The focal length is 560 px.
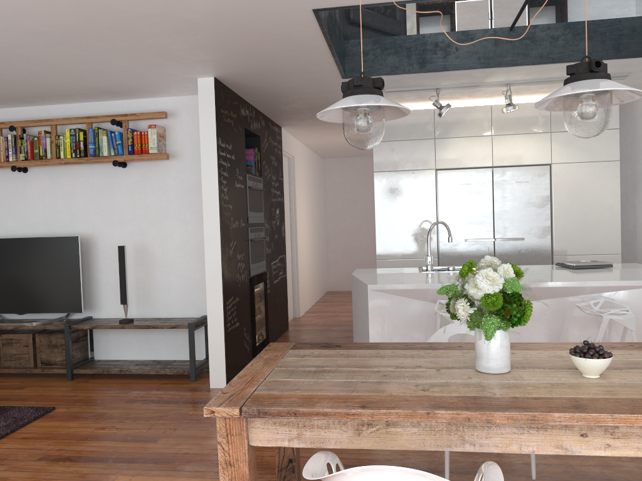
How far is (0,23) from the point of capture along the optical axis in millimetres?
3136

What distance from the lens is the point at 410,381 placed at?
2.04 metres

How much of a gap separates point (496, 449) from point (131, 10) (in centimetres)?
278

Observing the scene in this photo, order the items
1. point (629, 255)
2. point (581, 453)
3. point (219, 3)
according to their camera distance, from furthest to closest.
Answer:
point (629, 255), point (219, 3), point (581, 453)

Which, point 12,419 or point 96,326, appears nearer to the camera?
point 12,419

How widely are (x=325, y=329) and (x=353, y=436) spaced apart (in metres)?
5.07

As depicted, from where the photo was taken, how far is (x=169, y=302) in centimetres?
513

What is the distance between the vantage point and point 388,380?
205 centimetres

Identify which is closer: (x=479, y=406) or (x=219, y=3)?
(x=479, y=406)

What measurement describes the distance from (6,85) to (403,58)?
10.5 ft

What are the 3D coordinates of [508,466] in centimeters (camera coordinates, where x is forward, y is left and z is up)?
(294, -99, -120)

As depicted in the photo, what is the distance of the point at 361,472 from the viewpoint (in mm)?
1427

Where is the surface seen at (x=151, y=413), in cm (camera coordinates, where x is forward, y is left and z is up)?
(397, 121, -123)

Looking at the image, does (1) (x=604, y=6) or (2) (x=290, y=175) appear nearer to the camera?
(1) (x=604, y=6)

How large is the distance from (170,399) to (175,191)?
187 cm

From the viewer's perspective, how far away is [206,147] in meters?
4.46

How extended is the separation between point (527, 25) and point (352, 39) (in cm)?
137

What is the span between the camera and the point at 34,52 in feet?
12.1

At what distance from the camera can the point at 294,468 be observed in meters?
2.64

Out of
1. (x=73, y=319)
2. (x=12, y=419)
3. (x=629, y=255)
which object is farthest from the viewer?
(x=629, y=255)

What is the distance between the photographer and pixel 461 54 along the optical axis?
4423mm

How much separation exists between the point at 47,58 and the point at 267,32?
5.21 ft

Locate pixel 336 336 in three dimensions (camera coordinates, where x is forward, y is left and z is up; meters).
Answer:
(6.38, -0.18, -1.10)
